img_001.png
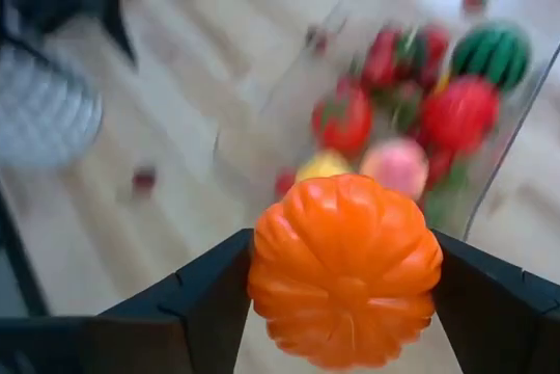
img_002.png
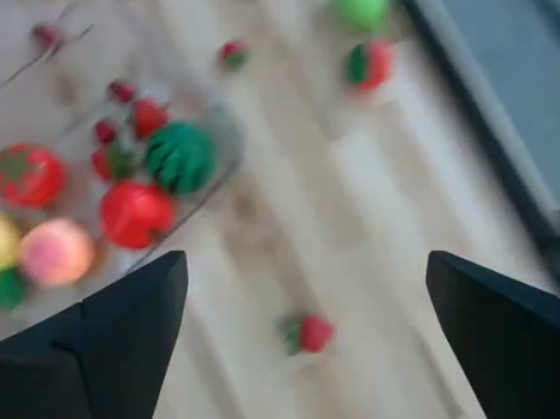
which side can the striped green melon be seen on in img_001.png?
right
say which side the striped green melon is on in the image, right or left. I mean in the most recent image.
left
